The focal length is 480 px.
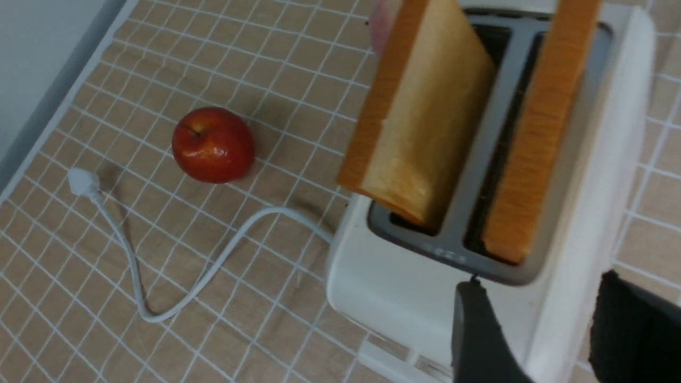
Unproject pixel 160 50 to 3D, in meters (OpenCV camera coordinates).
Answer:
(-0.278, -0.220, 0.710)

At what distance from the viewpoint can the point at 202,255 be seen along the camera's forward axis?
1.734 feet

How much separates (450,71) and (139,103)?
0.570 m

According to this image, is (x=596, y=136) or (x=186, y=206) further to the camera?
(x=186, y=206)

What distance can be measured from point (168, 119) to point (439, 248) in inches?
19.89

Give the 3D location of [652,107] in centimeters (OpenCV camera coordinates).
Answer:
(24.8, -7.7, 39.8)

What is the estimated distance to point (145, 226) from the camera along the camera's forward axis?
58.2cm

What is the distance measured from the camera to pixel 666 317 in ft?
0.293

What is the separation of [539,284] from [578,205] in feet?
0.131

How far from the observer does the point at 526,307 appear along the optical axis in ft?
0.719

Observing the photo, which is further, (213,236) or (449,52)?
(213,236)

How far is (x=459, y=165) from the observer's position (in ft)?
0.864

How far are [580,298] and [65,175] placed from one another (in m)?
0.691

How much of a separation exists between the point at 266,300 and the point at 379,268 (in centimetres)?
24.4

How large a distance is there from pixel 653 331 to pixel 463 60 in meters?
0.180

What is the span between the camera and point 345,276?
0.267 m

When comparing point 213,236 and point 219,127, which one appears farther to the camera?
point 213,236

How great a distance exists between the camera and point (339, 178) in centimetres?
21.1

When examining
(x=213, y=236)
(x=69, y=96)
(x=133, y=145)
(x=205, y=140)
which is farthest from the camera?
(x=69, y=96)

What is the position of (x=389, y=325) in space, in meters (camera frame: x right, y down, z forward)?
(0.021, 0.067, 0.256)

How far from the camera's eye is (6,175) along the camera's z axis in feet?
2.429

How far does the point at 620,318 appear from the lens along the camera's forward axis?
0.315 ft

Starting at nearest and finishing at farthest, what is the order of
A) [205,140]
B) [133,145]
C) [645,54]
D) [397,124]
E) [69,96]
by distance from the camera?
[397,124] → [645,54] → [205,140] → [133,145] → [69,96]
